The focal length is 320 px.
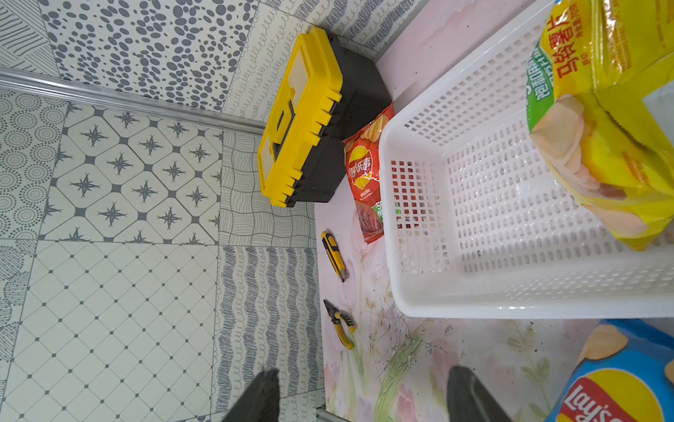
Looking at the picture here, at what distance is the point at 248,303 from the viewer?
0.848 metres

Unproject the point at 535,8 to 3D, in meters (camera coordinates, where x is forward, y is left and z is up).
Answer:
(0.287, -0.189, 0.178)

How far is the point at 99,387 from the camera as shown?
2.226 feet

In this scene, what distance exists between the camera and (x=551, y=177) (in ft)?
1.181

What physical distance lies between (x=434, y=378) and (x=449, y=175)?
30.2 centimetres

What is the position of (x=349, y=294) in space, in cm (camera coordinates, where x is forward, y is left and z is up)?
(75.1, -3.2, -17.9)

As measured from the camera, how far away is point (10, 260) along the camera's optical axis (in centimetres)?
66.7

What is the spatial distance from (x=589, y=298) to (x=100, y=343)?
837 millimetres

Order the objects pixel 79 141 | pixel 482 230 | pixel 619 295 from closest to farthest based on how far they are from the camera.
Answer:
pixel 619 295 → pixel 482 230 → pixel 79 141

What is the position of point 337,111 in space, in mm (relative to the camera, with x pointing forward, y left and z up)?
(607, -3, 176)

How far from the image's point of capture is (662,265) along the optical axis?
255mm

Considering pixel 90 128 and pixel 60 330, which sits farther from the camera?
pixel 90 128

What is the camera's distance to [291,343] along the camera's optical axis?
872 millimetres

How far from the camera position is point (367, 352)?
67.5 centimetres

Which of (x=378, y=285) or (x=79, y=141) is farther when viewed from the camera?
(x=79, y=141)

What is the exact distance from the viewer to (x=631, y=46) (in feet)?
0.584

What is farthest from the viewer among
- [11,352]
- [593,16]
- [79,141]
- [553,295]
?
[79,141]

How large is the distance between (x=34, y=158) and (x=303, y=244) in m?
0.622

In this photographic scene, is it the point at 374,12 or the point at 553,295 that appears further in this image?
the point at 374,12

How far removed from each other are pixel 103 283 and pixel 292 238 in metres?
0.436

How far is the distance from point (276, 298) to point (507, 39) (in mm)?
764

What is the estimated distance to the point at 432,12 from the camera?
1.855ft

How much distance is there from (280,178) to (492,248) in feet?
1.539
